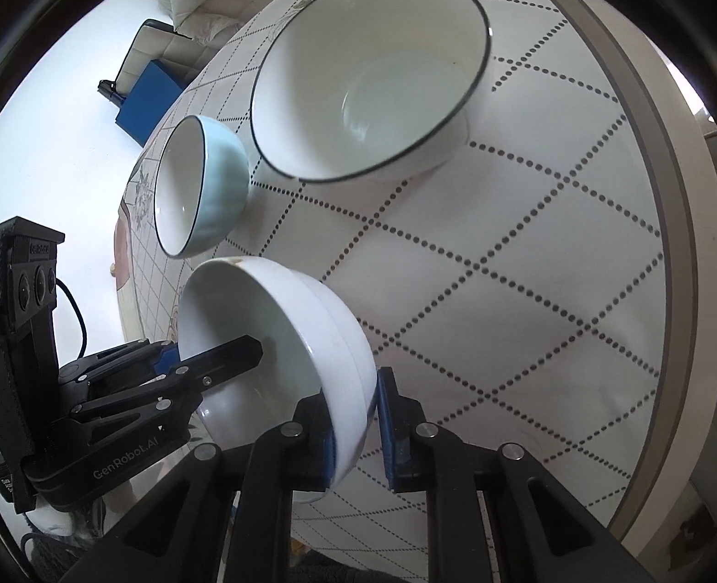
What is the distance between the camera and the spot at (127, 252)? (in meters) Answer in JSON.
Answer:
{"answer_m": 0.543}
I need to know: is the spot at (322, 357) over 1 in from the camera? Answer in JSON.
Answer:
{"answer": true}
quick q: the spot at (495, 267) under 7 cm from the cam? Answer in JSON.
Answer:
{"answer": false}
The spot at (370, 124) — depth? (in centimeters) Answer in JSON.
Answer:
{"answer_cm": 13.9}
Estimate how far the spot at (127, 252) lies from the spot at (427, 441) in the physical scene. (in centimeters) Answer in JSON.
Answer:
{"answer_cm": 78.8}
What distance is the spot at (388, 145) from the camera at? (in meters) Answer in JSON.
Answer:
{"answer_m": 0.136}
